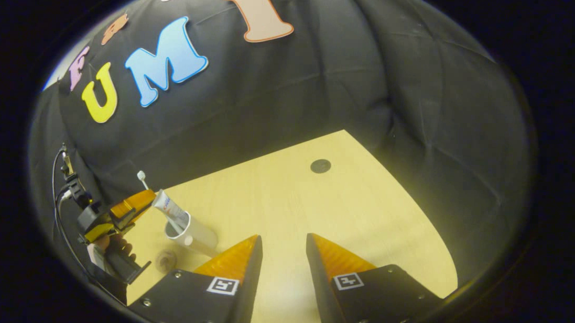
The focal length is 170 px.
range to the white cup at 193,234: 256 millimetres
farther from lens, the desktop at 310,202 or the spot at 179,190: the spot at 179,190
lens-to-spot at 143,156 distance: 566 millimetres
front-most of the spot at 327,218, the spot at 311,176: the spot at 327,218
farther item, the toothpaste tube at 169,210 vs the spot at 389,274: the toothpaste tube at 169,210
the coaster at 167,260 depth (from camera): 263 millimetres
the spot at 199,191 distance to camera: 471 millimetres
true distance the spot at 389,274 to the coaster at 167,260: 436 millimetres
